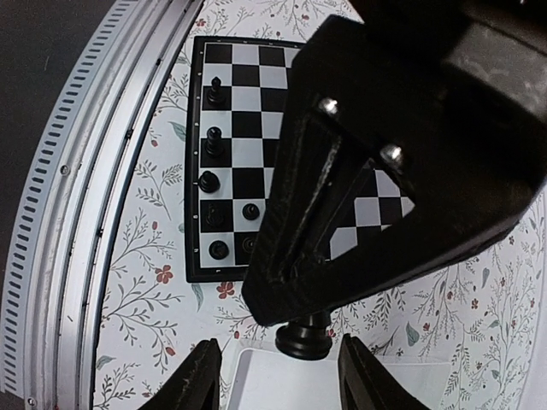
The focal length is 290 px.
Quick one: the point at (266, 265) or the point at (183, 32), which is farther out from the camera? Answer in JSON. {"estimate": "point at (183, 32)"}
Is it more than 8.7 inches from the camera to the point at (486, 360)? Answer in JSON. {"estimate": true}
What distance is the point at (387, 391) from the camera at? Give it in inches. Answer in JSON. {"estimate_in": 2.3}
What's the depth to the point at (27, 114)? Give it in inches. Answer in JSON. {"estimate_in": 10.1}
